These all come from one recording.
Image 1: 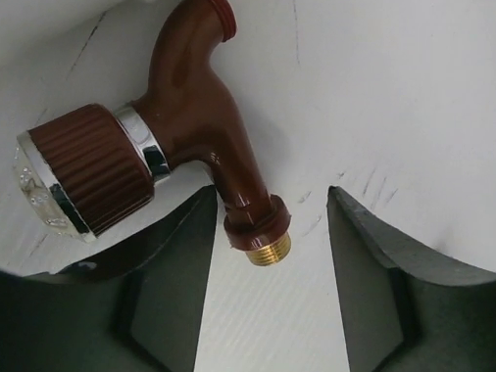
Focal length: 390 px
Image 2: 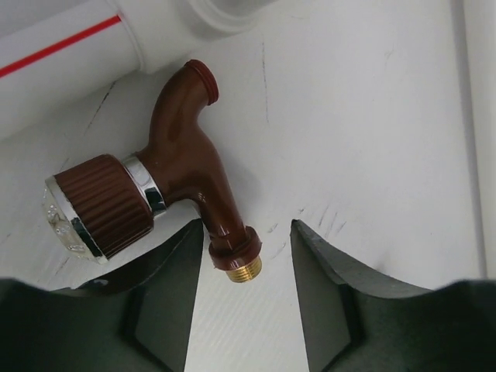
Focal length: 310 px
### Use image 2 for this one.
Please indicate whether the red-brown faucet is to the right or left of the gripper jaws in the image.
Left.

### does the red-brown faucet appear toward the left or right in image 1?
Left.

